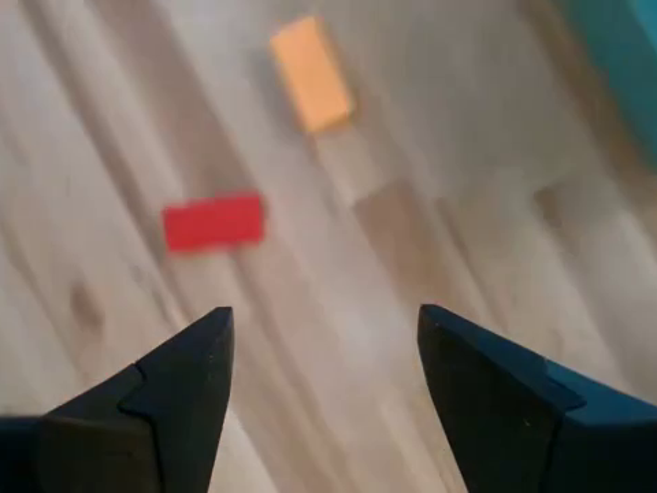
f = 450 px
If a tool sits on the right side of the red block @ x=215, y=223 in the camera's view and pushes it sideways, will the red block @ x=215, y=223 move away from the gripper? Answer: Yes
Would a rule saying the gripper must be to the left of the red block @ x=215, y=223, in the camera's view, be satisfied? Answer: No
